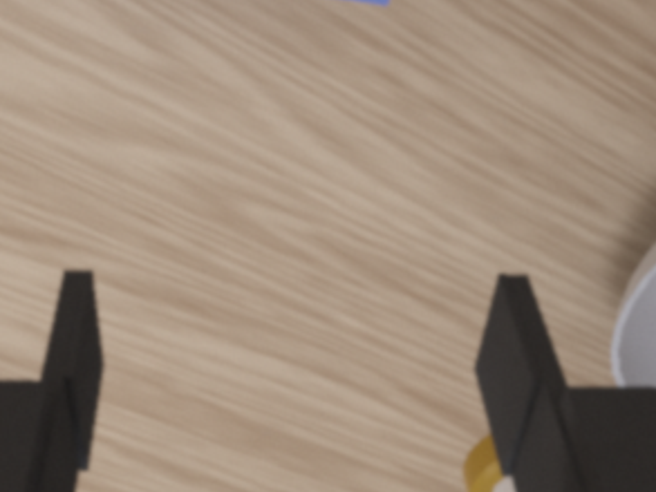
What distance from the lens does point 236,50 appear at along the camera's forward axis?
1.107 ft

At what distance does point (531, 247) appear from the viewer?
427 mm

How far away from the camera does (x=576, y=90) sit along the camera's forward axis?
0.37 m

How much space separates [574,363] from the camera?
487mm
